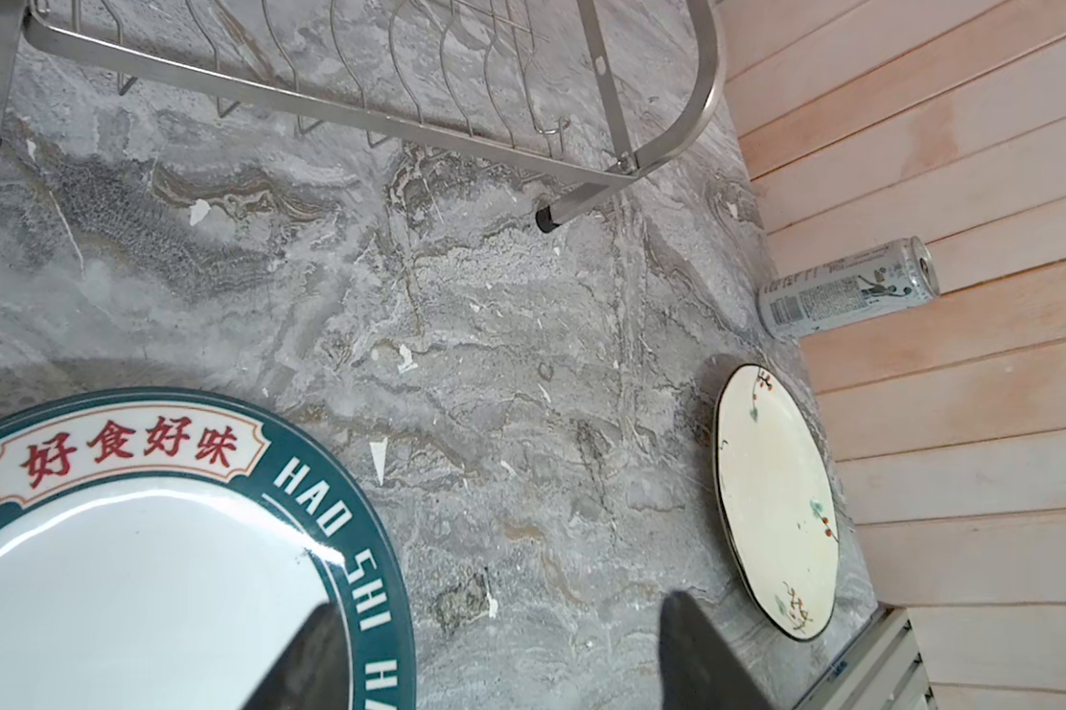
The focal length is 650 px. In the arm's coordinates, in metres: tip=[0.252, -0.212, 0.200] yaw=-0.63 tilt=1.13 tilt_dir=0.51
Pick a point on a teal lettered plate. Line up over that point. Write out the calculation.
Teal lettered plate: at (7, 652)
Spot straight below the gripper: (121, 641)
Error right in the image ≈ -0.032 m
Error up in the image ≈ -0.002 m
Image right, in the arm's axes = (cos(yaw), sin(yaw)) = (cos(-0.63), sin(-0.63)) = (0.808, -0.589)
Image up, in the arm's axes = (-sin(yaw), cos(yaw)) = (0.589, 0.808)
Move = error right × image right + error up × image up = -0.032 × (0.808, -0.589) + (-0.002) × (0.589, 0.808) = (-0.027, 0.017) m
Goal = tip + move = (0.252, -0.212) + (-0.027, 0.017) = (0.225, -0.195) m
Length of the move = √((-0.027)² + 0.017²) = 0.032 m
Already lined up (within 0.02 m)? 0.032 ≥ 0.02, so no
